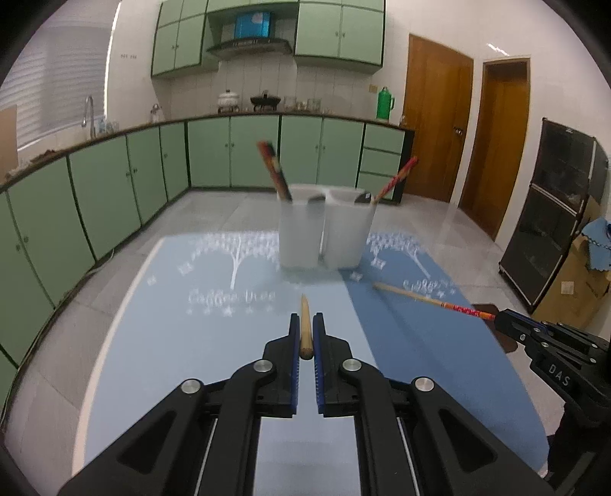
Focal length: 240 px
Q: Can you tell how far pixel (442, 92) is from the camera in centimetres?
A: 181.6
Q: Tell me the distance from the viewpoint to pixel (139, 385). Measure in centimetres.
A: 18.8
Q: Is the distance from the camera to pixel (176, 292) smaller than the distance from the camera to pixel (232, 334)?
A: no
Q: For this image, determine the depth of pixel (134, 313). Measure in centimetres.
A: 27.1
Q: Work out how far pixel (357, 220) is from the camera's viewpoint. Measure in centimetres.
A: 34.2
